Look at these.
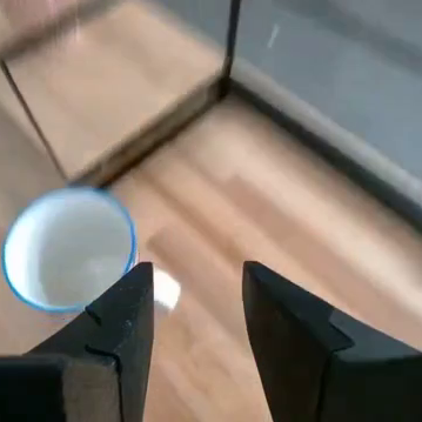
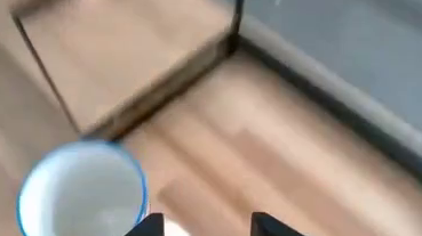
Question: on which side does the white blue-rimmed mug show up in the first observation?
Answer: left

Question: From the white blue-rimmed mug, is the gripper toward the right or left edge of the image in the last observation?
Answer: right

